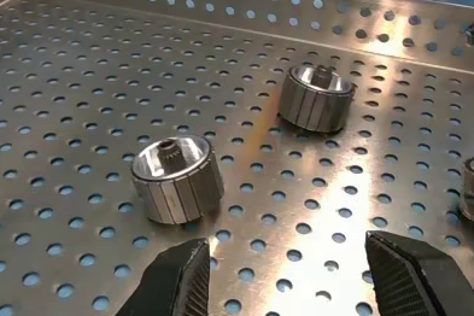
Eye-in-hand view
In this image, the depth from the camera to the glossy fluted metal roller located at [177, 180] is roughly 0.195 metres.
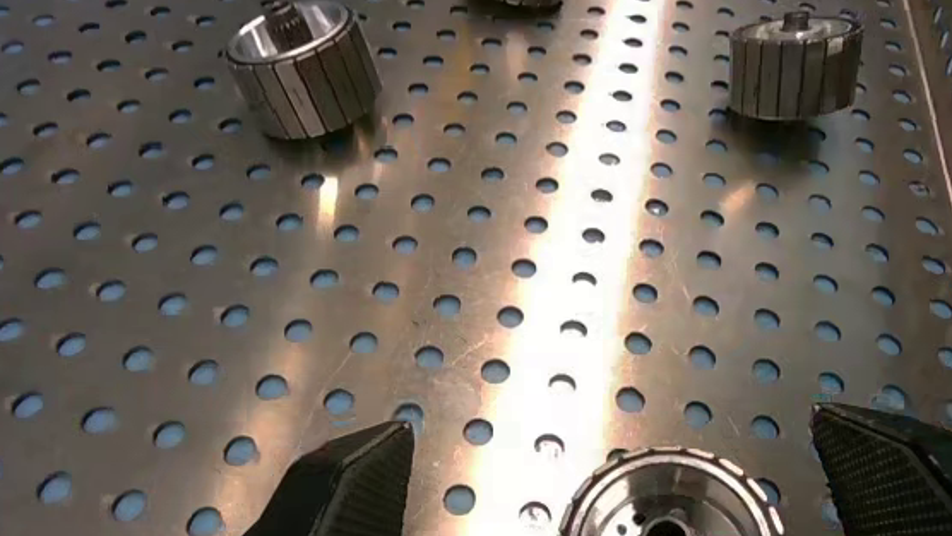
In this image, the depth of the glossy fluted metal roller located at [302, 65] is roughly 0.170 metres.
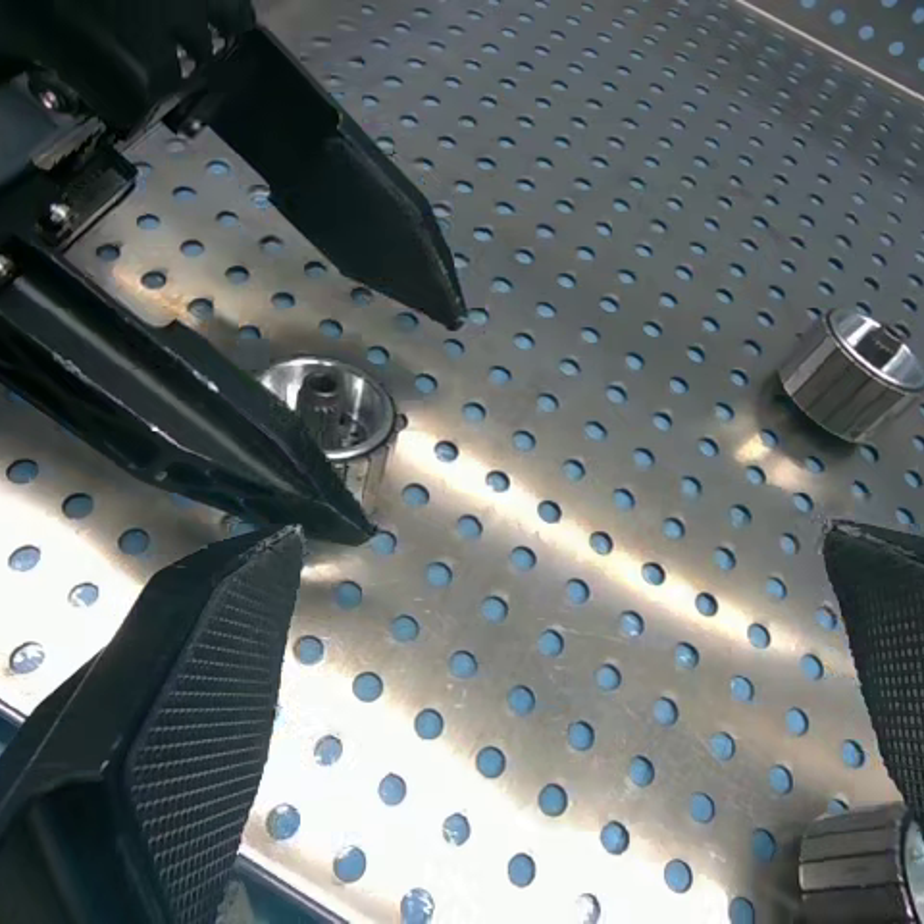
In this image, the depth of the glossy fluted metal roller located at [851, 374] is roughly 0.219 metres.
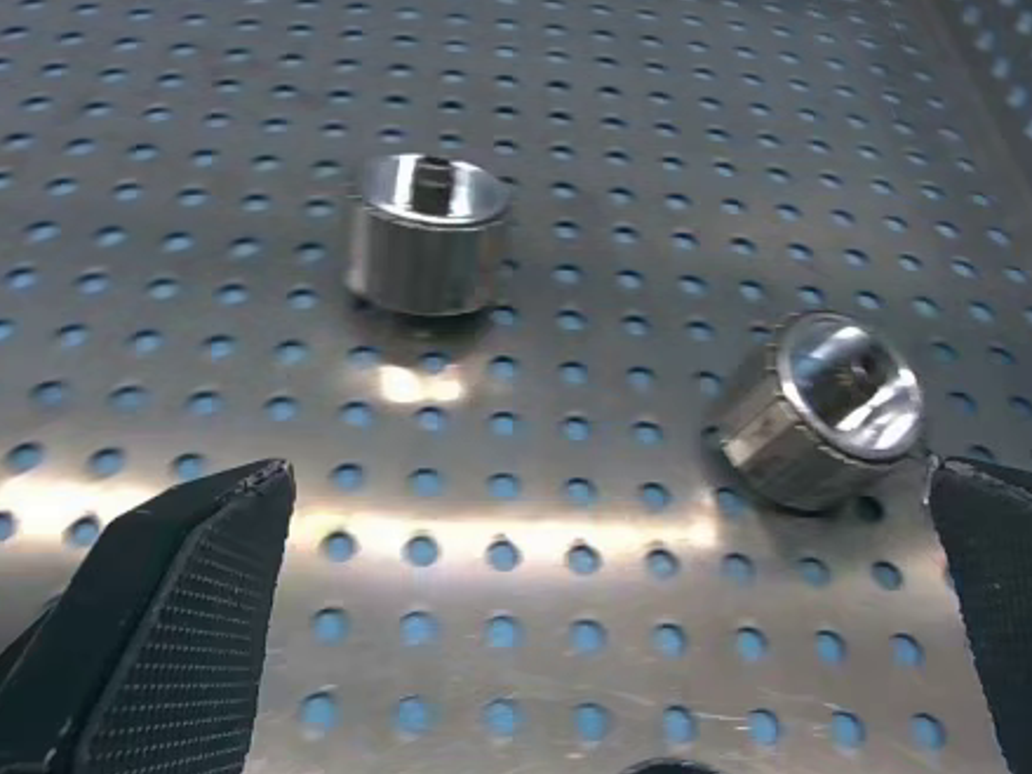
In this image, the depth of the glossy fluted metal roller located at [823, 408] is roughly 0.222 metres.
